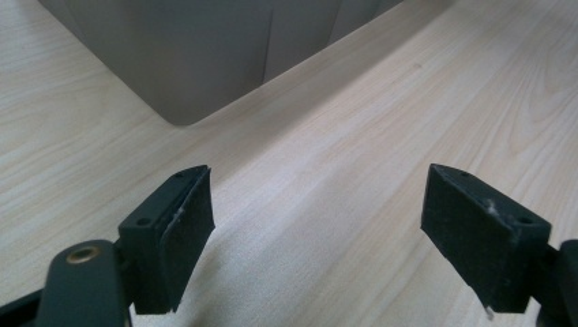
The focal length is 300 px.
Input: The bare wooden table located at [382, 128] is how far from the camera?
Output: 6.8 in
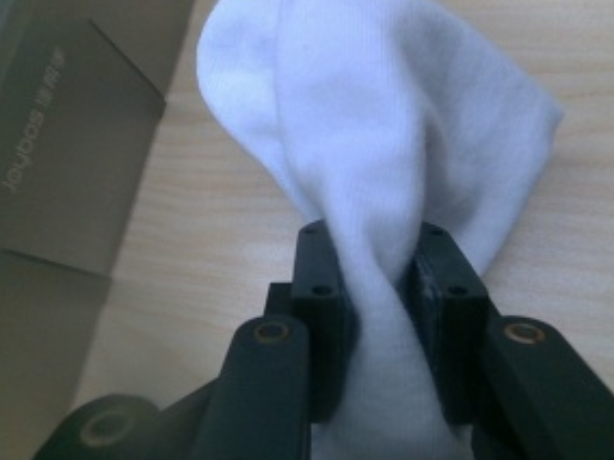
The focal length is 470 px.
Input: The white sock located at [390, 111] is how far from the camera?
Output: 3.3 in
